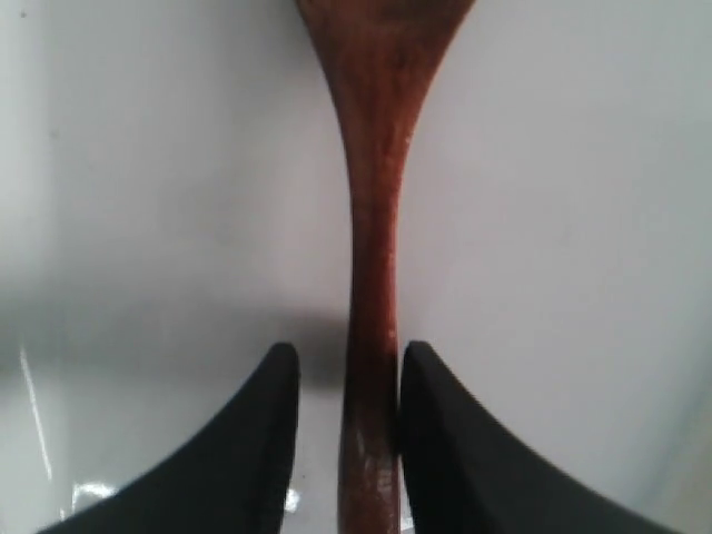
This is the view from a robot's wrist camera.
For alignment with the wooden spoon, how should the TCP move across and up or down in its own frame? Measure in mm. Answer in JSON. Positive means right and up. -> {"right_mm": 5, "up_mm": 70}
